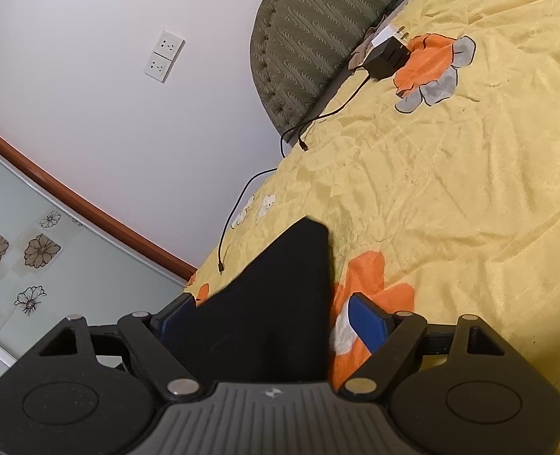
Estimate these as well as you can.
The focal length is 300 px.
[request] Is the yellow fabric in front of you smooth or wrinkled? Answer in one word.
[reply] Wrinkled
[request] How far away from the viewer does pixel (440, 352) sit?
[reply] Roughly 8.5 cm.
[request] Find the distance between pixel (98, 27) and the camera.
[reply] Roughly 81.9 cm.
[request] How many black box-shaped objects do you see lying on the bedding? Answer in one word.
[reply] One
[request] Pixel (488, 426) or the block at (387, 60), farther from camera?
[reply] The block at (387, 60).
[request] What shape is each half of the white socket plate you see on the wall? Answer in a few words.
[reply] Roughly square
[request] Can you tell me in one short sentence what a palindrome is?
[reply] A palindrome is a word or phrase that reads the same forwards and backwards.
